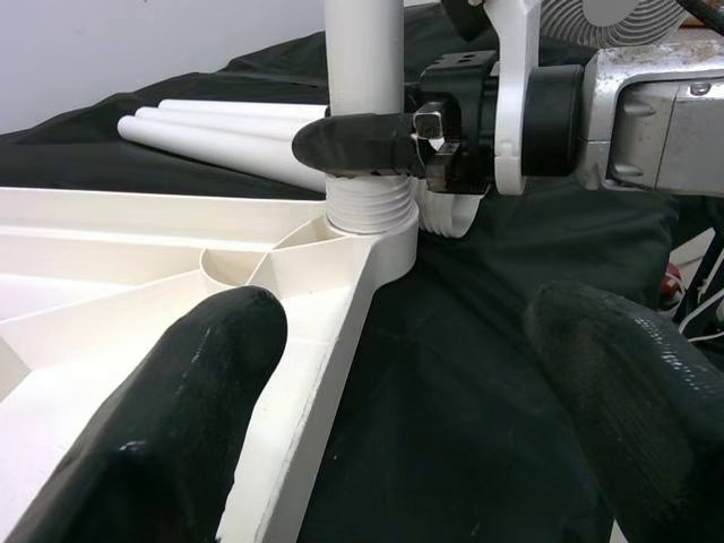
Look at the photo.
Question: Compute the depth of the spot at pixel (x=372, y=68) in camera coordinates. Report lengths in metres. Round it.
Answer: Roughly 0.21 m from the viewpoint.

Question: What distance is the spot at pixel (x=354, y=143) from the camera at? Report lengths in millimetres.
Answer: Its depth is about 218 mm.

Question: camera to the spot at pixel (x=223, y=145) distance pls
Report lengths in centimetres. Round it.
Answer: It's 40 cm away.

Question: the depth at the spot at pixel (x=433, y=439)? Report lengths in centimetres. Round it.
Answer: 18 cm, roughly.

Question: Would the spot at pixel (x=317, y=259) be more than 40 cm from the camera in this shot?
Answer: No

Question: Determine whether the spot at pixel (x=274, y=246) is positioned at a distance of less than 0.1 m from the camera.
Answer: No

